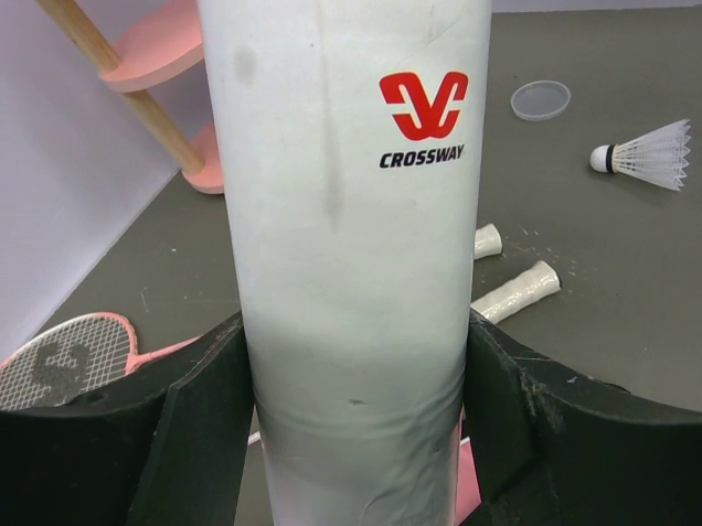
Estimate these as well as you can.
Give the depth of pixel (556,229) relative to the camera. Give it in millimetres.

~417 millimetres

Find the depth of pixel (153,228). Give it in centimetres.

~62.7 centimetres

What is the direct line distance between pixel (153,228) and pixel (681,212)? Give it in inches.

~25.0 inches

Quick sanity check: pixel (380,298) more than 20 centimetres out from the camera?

no

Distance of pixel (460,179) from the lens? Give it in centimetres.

~9.2 centimetres

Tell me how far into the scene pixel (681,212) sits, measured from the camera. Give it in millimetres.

~386 millimetres

